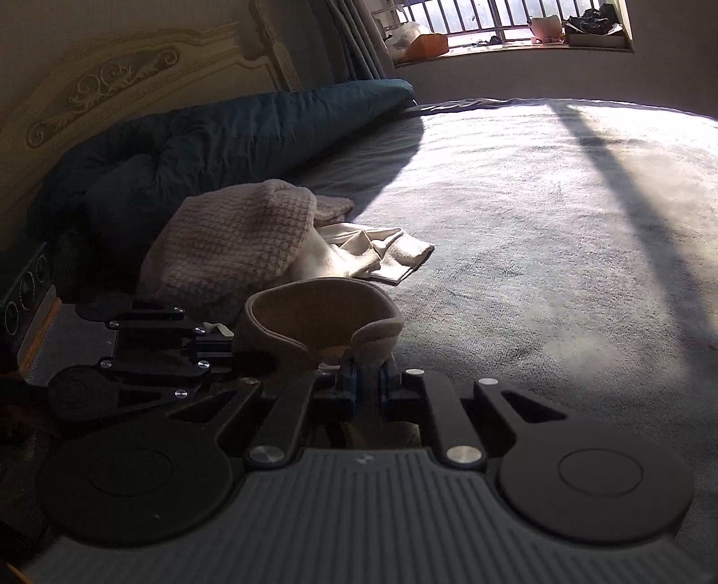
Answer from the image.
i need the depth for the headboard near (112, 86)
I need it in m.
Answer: Its depth is about 0.854 m.
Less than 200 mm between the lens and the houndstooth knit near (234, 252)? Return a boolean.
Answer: false
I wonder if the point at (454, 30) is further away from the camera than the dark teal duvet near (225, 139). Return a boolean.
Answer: true
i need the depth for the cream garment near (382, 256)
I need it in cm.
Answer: Estimated at 50.1 cm.
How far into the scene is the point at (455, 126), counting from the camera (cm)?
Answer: It's about 85.8 cm away.
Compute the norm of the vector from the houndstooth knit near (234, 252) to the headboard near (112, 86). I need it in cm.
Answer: Close to 111.5 cm.
